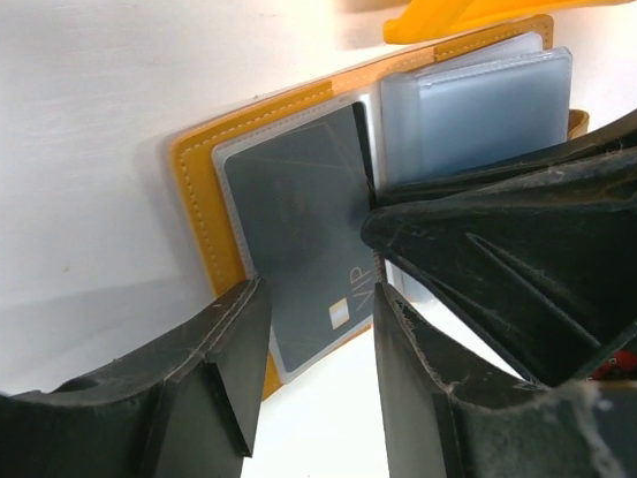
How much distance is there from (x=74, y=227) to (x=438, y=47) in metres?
0.131

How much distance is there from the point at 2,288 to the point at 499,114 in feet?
0.527

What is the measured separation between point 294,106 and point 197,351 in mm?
88

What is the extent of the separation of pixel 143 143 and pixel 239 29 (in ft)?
0.132

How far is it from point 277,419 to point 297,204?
0.090 metres

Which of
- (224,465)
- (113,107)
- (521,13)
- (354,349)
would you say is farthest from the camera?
(354,349)

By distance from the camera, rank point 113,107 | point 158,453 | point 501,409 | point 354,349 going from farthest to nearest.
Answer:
1. point 354,349
2. point 113,107
3. point 158,453
4. point 501,409

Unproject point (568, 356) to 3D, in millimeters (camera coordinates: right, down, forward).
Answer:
(72, 34, 142)

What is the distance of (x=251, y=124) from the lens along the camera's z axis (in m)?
0.147

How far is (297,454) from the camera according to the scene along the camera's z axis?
212mm

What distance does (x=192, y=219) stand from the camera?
0.146m

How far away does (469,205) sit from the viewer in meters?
0.145

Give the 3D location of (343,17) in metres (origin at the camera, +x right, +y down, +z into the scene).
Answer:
(0.008, -0.068, 0.152)

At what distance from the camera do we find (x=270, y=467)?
0.206 meters

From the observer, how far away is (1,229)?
122 mm

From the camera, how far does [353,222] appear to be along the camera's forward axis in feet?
0.584

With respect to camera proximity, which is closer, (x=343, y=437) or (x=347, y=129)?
(x=347, y=129)

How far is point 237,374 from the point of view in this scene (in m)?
0.107

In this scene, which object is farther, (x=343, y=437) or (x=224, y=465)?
(x=343, y=437)

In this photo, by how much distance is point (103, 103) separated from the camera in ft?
0.407

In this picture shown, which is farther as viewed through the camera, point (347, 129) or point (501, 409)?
point (347, 129)

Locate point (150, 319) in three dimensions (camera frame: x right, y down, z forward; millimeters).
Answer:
(-50, 24, 152)

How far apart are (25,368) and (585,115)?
0.228m
